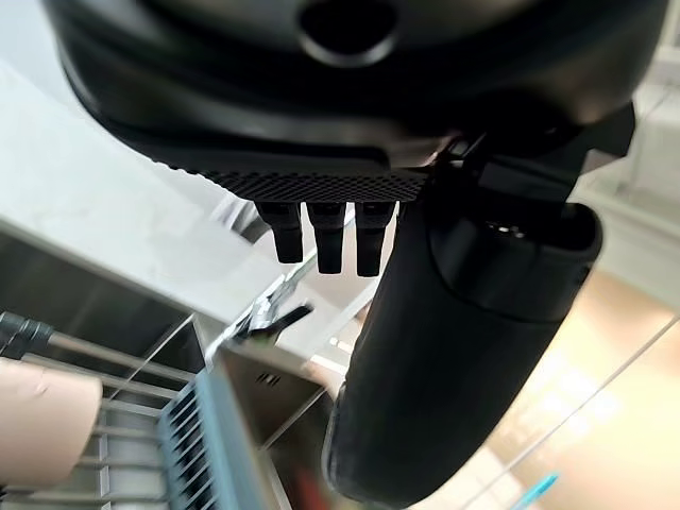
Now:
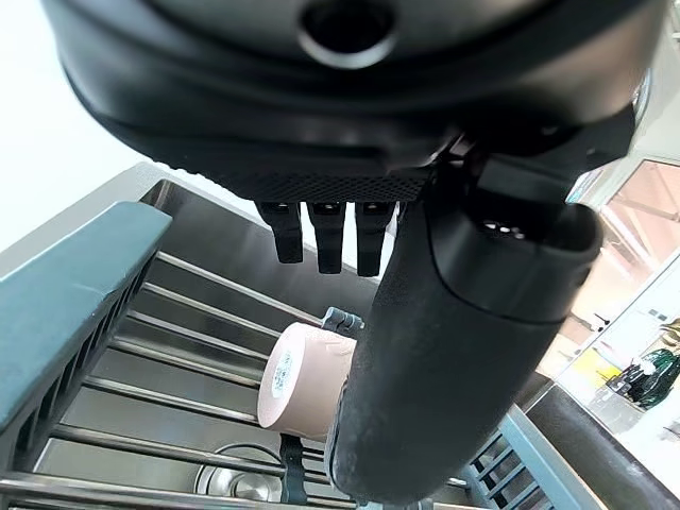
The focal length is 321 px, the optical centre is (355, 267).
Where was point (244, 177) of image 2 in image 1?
on the gripper
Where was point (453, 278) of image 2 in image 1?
on the gripper
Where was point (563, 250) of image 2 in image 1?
on the gripper
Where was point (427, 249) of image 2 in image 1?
on the gripper
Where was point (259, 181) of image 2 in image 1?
on the gripper
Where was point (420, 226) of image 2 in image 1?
on the gripper
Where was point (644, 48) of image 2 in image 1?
on the gripper
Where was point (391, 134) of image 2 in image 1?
on the gripper
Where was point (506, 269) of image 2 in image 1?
on the gripper
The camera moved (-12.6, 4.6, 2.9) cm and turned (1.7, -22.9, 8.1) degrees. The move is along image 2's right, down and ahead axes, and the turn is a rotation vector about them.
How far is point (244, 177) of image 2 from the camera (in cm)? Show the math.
Same point in image 1: it moves with the camera, so can't triangulate
Estimated depth ~ 7.0 cm
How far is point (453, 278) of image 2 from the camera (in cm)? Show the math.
Same point in image 1: it moves with the camera, so can't triangulate
Estimated depth ~ 6.2 cm
